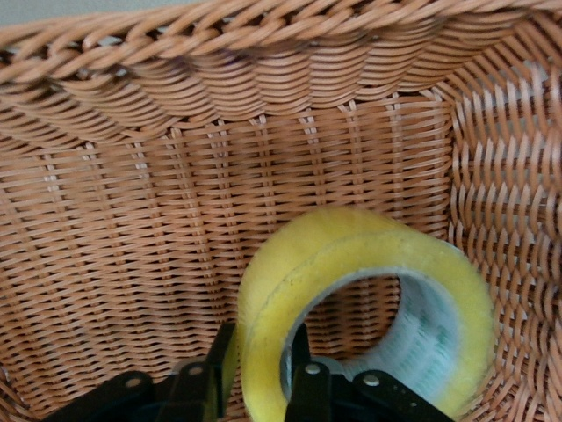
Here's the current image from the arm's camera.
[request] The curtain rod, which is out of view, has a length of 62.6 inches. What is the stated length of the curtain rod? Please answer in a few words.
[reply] 62.6 inches
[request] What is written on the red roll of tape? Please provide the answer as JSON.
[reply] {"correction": "The roll of tape is yellow, not red.", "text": "There is faint lettering on the inside of its core, but it is not clearly legible."}
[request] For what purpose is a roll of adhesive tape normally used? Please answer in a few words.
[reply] Sealing or sticking things together
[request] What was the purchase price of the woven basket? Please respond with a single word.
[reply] Unknown
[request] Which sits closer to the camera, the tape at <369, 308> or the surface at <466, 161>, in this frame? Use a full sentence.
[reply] In the comparison between the tape at <369, 308> and the surface at <466, 161>, the closer to the camera is the surface at <466, 161>.
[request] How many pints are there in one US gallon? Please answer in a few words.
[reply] Eight pints
